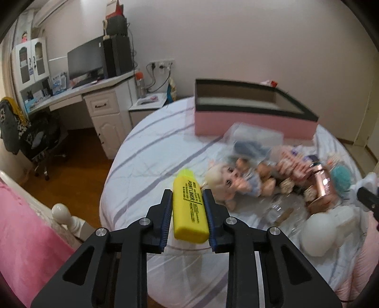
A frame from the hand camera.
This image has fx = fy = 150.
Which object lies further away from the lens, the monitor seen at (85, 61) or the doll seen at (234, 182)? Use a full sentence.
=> For the monitor seen at (85, 61) versus the doll seen at (234, 182), the deeper object is the monitor.
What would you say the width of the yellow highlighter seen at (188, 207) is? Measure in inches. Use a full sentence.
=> The span of the yellow highlighter seen at (188, 207) from edge to edge is 0.8 in.
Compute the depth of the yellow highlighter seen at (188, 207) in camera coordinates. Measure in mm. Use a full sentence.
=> From where the picture was taken, the yellow highlighter seen at (188, 207) is about 86 mm away.
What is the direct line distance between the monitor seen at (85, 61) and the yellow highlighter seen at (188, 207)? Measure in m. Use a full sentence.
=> In the real scene, the monitor seen at (85, 61) and the yellow highlighter seen at (188, 207) are separated by 1.670 m, point to point.
